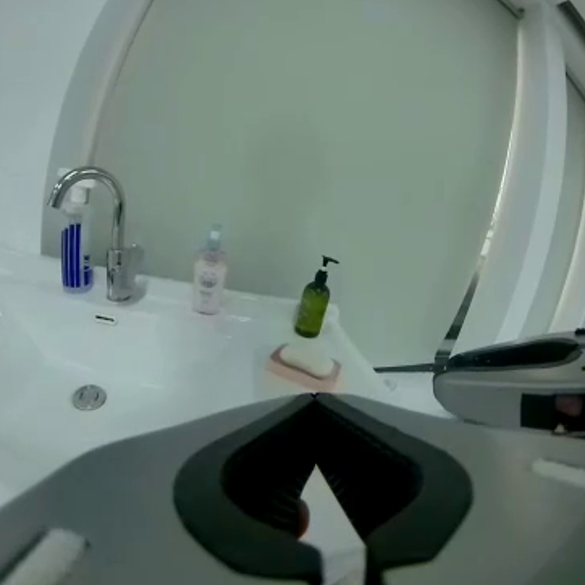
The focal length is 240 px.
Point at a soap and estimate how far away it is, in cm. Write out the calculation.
Pixel: (309, 359)
Edges: (282, 347), (333, 369)
Apparent size = √((333 - 282)² + (369 - 347)²) = 56 px
Physical size ≈ 9.5 cm
Depth = focal length × physical size / apparent size = 240 × 9.5 / 56 = 40.7 cm
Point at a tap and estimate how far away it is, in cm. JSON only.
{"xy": [122, 257], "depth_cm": 37.2}
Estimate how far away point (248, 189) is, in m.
0.674
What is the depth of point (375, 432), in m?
0.066
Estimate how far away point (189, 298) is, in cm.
50.4
